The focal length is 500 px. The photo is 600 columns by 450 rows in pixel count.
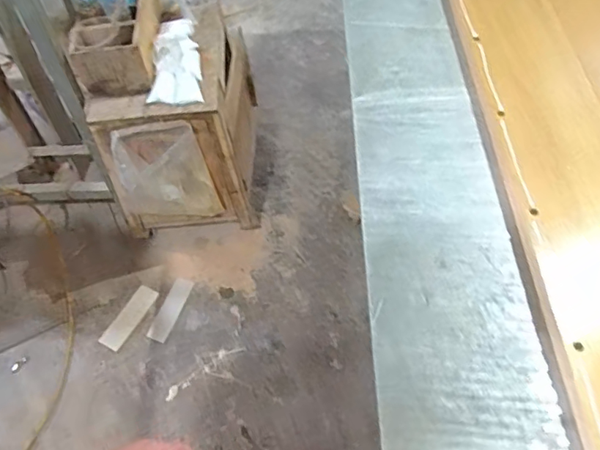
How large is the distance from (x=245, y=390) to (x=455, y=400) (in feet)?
2.966

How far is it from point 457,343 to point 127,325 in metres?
1.135

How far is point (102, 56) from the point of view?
1.184 m

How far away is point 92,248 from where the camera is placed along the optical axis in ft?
5.607

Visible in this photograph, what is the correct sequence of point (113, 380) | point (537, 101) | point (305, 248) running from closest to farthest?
point (537, 101) → point (113, 380) → point (305, 248)

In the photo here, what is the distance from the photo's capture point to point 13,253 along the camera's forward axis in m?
1.653

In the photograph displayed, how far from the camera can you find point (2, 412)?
1402 mm

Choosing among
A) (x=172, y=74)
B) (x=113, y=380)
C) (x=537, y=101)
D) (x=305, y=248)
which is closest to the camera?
(x=537, y=101)

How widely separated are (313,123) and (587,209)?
4.292ft

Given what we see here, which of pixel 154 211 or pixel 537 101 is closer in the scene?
pixel 537 101

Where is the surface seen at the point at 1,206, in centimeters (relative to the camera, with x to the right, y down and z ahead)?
(-109.2, -6.8, 177.8)

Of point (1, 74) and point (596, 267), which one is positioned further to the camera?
point (1, 74)

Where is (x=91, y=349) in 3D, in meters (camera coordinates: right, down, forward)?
(-0.621, 0.372, 1.462)

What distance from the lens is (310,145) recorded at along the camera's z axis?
6.232ft

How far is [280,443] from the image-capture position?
1324 mm

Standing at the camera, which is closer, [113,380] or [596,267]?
[596,267]

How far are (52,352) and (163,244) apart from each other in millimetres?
496

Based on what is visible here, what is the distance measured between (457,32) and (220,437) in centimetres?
112.3

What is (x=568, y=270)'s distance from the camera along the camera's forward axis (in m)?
0.674

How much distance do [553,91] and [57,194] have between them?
4.754ft

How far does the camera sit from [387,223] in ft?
2.422

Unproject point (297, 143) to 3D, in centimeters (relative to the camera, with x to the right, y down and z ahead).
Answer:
(-1.3, -31.0, 190.1)

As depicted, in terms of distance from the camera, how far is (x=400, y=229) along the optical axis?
73.4 centimetres
